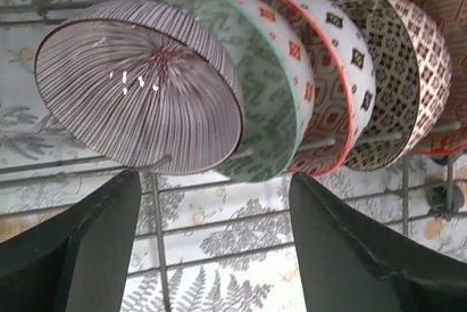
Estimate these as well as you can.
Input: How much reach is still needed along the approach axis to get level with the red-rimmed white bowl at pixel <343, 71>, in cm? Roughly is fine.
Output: 7 centimeters
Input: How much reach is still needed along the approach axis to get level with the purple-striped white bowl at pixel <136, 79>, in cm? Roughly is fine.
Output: 11 centimeters
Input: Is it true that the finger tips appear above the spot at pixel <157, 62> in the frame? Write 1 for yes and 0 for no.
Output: 0
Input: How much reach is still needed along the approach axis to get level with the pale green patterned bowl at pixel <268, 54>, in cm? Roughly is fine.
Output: 8 centimeters
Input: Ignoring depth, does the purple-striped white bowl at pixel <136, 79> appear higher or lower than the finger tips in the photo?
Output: higher
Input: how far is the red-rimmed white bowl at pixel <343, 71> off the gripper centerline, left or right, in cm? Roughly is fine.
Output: 6 centimeters to the right
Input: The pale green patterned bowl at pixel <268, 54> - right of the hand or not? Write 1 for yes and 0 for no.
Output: 1
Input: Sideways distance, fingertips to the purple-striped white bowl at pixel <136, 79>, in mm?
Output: 49 millimeters to the left
